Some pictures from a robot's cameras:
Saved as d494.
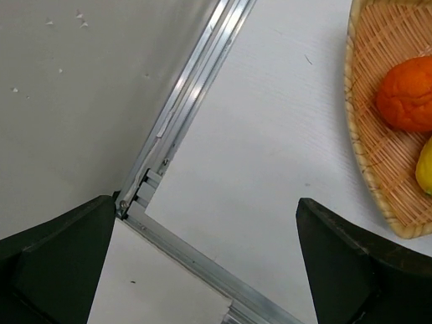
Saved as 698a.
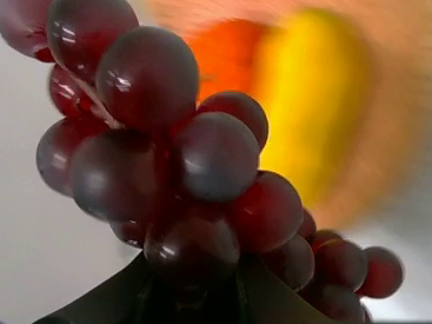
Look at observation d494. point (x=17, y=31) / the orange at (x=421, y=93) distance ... 12.3 in.
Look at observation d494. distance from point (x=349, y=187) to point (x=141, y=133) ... 10.5 in.
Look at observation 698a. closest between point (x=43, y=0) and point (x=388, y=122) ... Point (x=43, y=0).
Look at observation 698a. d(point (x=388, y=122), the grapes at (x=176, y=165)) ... 6.9 in.
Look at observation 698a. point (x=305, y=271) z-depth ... 5.0 in.
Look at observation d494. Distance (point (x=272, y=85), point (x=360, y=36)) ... 4.1 in.
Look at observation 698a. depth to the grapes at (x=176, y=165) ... 3.8 in.
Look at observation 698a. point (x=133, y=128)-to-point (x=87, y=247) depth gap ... 20.8 in.
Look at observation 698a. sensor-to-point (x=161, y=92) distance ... 3.5 in.
